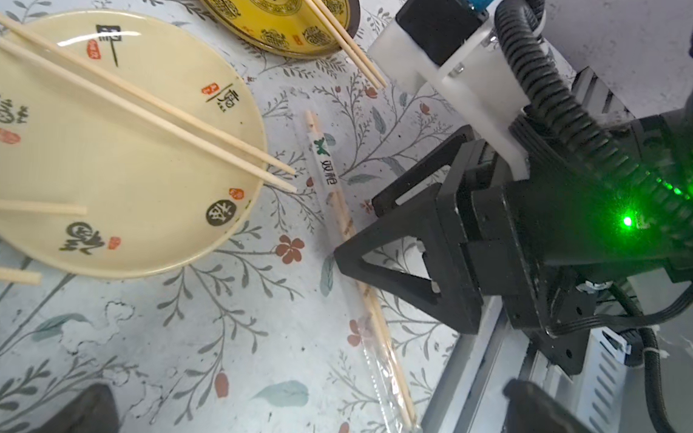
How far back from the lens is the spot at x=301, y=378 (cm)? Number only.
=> 22.3
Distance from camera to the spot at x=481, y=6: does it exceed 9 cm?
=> yes
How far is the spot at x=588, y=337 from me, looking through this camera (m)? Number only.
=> 0.328
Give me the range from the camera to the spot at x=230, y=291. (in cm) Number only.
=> 21.9
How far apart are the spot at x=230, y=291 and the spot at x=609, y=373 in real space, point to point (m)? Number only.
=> 0.298
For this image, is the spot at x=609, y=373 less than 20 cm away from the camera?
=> no
